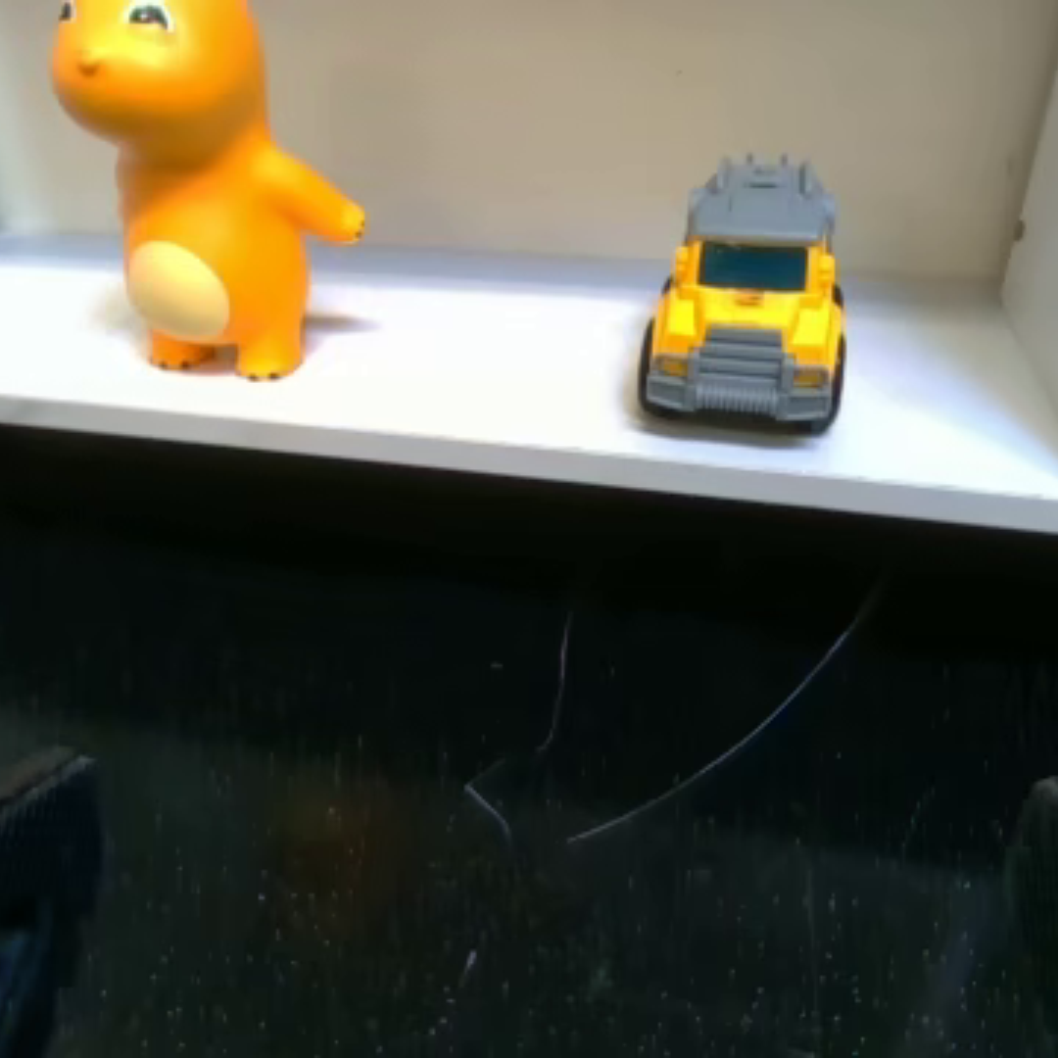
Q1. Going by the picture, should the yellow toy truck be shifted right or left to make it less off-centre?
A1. left

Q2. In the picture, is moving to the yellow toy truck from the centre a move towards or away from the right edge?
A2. towards

